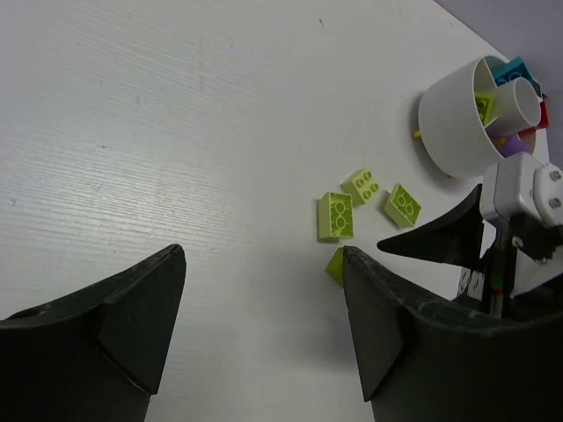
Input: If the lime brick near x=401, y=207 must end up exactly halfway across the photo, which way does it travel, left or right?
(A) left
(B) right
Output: (A)
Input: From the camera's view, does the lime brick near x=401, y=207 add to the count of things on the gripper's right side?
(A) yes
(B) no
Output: (A)
